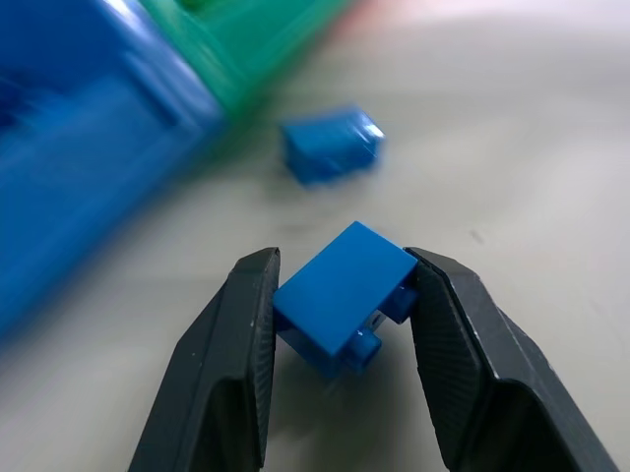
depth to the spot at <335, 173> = 14 centimetres
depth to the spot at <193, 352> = 7 centimetres
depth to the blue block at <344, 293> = 9 centimetres
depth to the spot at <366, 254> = 10 centimetres
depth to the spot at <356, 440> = 8 centimetres
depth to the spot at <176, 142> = 12 centimetres
